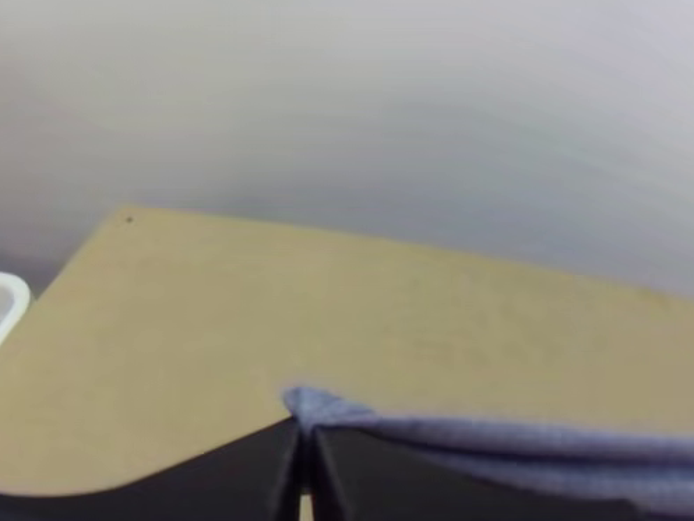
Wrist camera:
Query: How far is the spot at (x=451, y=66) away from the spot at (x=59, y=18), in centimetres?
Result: I get 42.1 cm.
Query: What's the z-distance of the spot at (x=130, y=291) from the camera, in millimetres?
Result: The spot at (x=130, y=291) sits about 363 mm away.
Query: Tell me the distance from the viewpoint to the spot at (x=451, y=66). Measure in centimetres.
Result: 45.0 cm from the camera.
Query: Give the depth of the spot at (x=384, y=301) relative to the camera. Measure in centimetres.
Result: Close to 39.4 cm.
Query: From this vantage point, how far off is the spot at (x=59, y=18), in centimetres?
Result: I'd estimate 41.1 cm.
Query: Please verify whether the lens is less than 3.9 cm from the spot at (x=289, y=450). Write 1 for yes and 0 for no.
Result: 0
